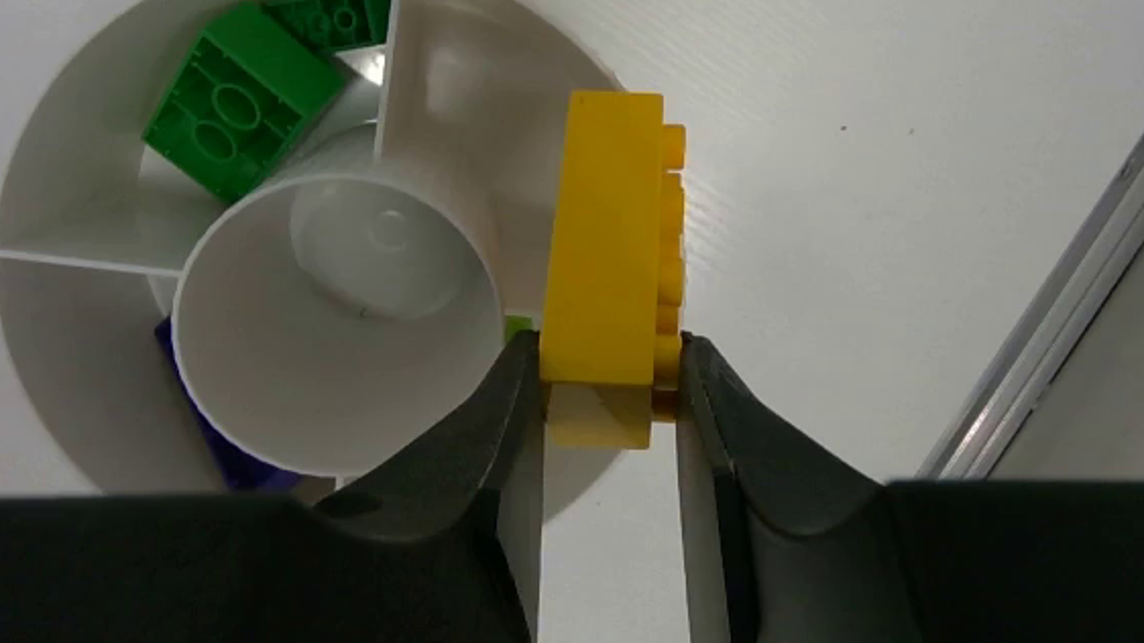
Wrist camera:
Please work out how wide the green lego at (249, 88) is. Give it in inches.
Width-wise, the green lego at (249, 88) comes in at 1.3 inches.
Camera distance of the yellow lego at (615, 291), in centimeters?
From the lens, the yellow lego at (615, 291) is about 13.8 centimeters away.
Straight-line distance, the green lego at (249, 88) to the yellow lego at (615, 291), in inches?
From the green lego at (249, 88) to the yellow lego at (615, 291) it is 5.1 inches.
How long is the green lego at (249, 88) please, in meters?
The overall length of the green lego at (249, 88) works out to 0.049 meters.
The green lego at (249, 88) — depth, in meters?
The camera is separated from the green lego at (249, 88) by 0.209 meters.
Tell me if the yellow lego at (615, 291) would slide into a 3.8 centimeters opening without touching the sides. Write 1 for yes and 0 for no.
1
